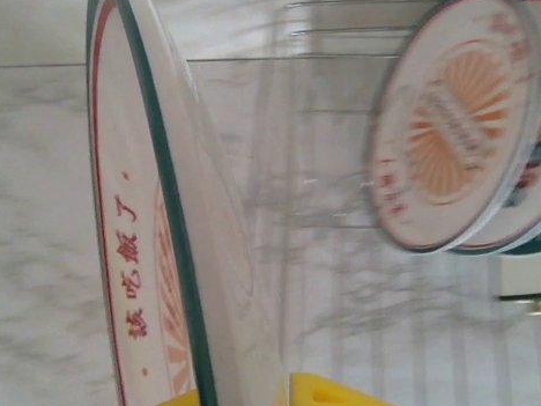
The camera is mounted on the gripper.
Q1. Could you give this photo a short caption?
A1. Patterned plates by a wire rack

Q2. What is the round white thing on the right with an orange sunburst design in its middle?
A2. It is a plate with a decorative sunburst pattern.

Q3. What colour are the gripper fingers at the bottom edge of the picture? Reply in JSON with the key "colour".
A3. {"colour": "yellow"}

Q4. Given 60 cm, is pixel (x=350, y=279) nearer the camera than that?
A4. Yep.

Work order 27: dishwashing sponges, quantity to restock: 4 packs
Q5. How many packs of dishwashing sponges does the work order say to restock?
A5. 4 packs

